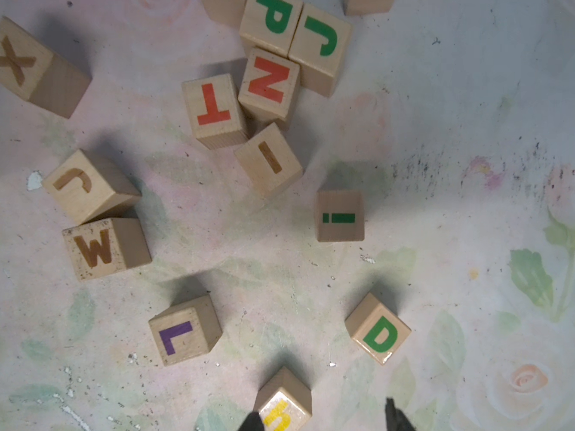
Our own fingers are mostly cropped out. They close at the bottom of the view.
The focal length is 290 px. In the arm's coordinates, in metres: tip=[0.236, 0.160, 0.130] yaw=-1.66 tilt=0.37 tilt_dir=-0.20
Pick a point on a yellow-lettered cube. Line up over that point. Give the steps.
Yellow-lettered cube: at (283, 411)
Where the gripper would land: (312, 312)
Gap right in the picture ~ -0.019 m
Gap up in the picture ~ -0.054 m
Picture right, in the arm's axes = (cos(yaw), sin(yaw)) = (cos(-1.66), sin(-1.66)) = (-0.089, -0.996)
Picture up, in the arm's axes = (-sin(yaw), cos(yaw)) = (0.996, -0.089)
Move = gap right * picture right + gap up * picture up = -0.019 * (-0.089, -0.996) + (-0.054) * (0.996, -0.089) = (-0.052, 0.024) m
New position = tip + move = (0.236, 0.160) + (-0.052, 0.024) = (0.184, 0.184) m
Distance to move = sqrt((-0.052)**2 + 0.024**2) = 0.057 m
Lined up before the move (within 0.02 m)? 0.057 >= 0.02, so no
